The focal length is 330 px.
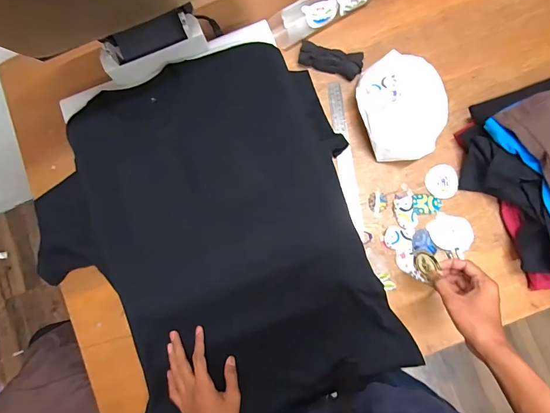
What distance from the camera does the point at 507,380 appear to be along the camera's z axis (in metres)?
0.40

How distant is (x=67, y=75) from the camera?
710 millimetres

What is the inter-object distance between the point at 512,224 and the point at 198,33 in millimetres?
667

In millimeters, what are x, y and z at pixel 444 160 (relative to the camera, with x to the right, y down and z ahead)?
(332, -89, 647)

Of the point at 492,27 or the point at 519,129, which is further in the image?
the point at 492,27

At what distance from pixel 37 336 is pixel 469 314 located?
41.93 inches

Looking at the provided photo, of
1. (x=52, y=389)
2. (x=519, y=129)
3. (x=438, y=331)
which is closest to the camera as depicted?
(x=519, y=129)

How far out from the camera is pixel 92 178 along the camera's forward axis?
0.59 m

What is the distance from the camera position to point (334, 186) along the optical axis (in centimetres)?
58.6

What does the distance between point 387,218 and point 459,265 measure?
169 millimetres

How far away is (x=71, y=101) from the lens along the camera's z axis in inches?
24.79

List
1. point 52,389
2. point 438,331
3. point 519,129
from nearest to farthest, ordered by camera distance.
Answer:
point 519,129 < point 438,331 < point 52,389

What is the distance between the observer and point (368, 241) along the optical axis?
0.64 meters

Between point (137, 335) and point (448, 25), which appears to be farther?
point (448, 25)

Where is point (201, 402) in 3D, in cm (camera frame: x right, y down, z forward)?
(-11.4, 30.2, 49.7)

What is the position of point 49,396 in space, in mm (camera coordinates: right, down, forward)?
(-591, 498, 845)

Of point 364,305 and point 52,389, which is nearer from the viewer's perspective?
point 364,305

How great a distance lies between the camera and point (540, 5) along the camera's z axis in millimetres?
666

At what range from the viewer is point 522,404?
38.1 cm

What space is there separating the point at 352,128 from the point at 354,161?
0.07 meters

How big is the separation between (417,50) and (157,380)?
807mm

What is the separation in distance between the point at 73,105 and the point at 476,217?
794mm

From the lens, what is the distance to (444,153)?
648 millimetres
